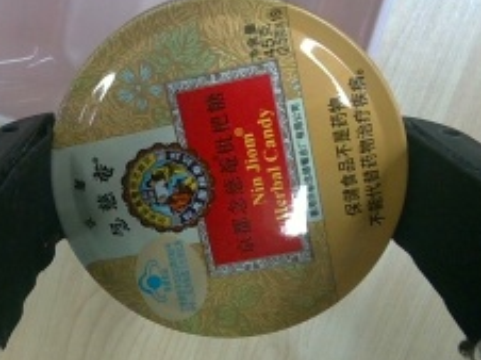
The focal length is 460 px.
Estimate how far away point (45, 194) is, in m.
0.089
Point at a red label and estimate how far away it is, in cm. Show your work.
Location: (228, 111)
Edge pixels: (223, 85), (261, 259)
Span in pixels = sqrt((261 - 223)^2 + (259 - 85)^2) = 178 px
Actual span ≈ 3.5 cm
Depth = focal length * actual span / span in pixels = 460 * 3.5 / 178 = 9.0 cm
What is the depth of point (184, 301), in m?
0.094
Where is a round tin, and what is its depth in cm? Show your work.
Location: (228, 150)
Edge pixels: (54, 165), (405, 165)
Span in pixels = 405 - 54 = 351 px
Actual span ≈ 6.8 cm
Depth = focal length * actual span / span in pixels = 460 * 6.8 / 351 = 8.9 cm
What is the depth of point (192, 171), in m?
0.089
